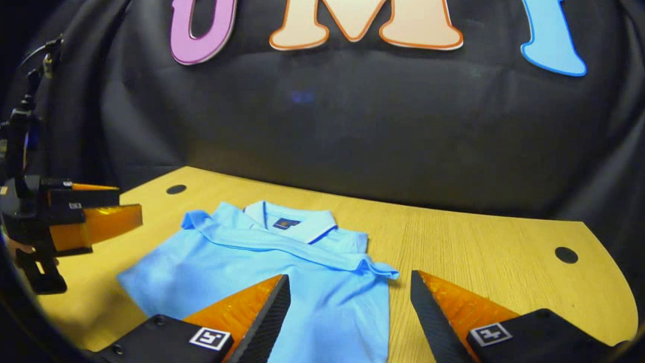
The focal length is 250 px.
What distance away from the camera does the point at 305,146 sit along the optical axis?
1.596 ft

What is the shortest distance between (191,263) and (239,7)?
573 millimetres

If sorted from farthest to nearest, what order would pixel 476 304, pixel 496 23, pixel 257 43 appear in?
pixel 257 43
pixel 496 23
pixel 476 304

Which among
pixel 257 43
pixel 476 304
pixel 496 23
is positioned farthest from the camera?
pixel 257 43

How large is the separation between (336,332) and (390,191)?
1.102 ft

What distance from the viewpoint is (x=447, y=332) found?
0.230ft

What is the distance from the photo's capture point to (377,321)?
21.0 cm

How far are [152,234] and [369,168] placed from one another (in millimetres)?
448

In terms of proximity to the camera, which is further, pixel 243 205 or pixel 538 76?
pixel 243 205

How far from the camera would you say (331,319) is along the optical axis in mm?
218

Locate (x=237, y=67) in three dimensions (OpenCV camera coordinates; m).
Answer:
(-0.193, -0.275, 0.444)

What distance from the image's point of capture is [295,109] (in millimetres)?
454

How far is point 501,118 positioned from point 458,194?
0.623 ft

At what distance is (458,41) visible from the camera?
0.298 m

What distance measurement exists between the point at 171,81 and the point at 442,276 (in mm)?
747

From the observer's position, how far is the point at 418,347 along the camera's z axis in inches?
6.56

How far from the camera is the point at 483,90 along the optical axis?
0.316 metres

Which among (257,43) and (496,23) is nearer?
(496,23)

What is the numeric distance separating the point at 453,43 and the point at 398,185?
32.9 centimetres

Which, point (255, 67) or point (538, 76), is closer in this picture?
point (538, 76)

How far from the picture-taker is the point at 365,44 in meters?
0.356

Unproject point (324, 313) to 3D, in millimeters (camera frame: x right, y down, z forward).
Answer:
(-2, 165, 228)

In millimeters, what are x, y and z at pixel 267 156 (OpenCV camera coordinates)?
(-124, -64, 530)
